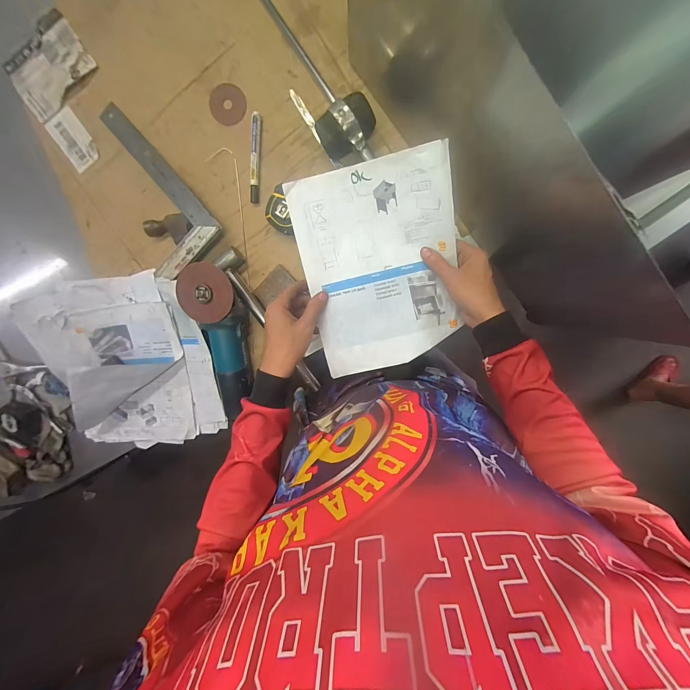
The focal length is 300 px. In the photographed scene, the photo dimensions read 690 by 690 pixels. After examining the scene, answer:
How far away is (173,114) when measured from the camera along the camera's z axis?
51.9cm

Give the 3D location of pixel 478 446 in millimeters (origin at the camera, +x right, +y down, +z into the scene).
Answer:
(113, 87, 253)

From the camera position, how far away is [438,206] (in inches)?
15.29

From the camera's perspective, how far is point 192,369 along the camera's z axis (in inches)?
22.91

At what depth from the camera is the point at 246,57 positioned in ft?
1.618

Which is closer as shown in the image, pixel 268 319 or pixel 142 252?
pixel 268 319

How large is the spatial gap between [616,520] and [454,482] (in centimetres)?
18.9

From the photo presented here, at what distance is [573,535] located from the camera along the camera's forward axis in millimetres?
167

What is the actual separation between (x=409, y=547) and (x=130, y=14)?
0.834 meters

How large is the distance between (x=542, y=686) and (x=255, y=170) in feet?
2.095

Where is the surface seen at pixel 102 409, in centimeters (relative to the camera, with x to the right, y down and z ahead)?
(-47.5, 12.6, 57.9)

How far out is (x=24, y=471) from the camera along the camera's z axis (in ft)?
2.019

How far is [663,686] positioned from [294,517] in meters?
0.186

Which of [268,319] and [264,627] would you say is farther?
[268,319]

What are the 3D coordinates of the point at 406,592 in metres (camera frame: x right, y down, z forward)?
(0.031, 0.124, 0.148)

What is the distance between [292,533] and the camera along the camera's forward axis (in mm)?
198

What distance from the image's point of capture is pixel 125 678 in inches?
8.31

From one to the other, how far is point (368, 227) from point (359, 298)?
9.9 cm

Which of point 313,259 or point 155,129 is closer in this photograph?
point 313,259

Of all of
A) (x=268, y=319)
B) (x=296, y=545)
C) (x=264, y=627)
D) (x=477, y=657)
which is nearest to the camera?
(x=477, y=657)

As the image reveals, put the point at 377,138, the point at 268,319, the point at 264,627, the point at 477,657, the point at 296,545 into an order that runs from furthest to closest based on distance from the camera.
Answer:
the point at 377,138, the point at 268,319, the point at 296,545, the point at 264,627, the point at 477,657

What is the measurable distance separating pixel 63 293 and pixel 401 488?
658 mm

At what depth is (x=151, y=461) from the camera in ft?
5.398
